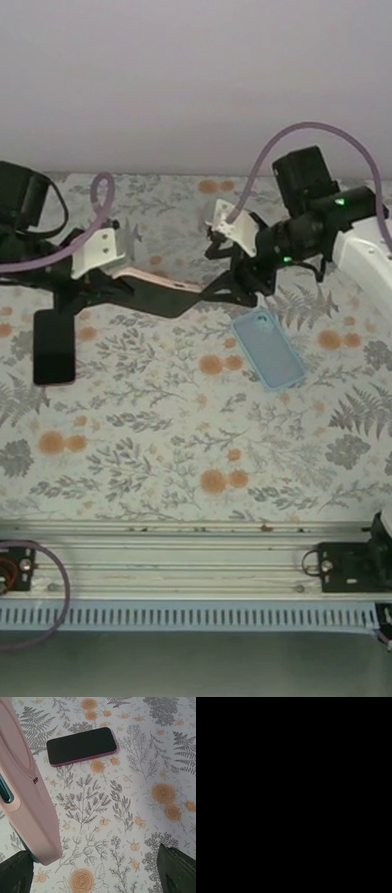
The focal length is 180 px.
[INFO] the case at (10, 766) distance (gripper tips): 66 mm
